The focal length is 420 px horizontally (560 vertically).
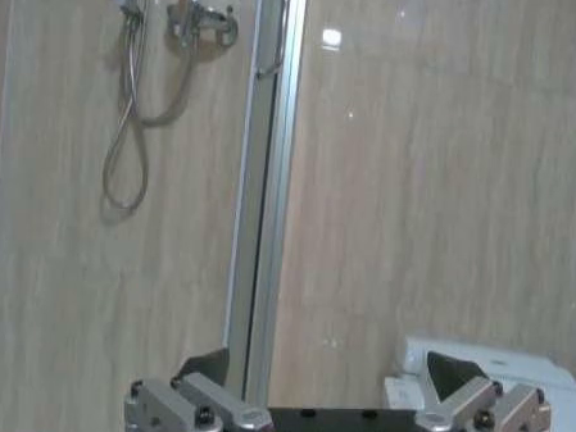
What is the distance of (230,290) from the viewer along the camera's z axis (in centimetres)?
85.3

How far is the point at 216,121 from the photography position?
1240 mm

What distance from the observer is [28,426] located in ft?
4.06

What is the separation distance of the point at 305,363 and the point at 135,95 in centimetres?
77.5

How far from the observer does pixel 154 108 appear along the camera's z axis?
4.072 ft

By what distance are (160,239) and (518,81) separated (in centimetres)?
113.1

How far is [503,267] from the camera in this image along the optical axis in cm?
123.4

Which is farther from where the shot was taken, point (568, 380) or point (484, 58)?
point (484, 58)

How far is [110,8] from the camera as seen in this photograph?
4.082 feet

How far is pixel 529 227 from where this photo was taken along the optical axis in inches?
48.53

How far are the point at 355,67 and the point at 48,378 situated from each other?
3.719 ft

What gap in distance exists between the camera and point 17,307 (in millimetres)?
1238

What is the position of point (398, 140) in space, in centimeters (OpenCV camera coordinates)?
(33.5, -17.3, 124.3)

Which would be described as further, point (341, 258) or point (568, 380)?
point (341, 258)

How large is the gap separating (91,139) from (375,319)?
922 mm

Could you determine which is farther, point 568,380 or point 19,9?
point 19,9

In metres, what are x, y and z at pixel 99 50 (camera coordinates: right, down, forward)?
(-0.544, -0.361, 1.242)

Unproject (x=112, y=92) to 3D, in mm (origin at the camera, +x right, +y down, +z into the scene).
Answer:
(-507, -270, 1242)

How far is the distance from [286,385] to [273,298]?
0.21 m

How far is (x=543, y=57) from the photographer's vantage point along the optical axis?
123.6 centimetres

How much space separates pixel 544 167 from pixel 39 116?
1503mm
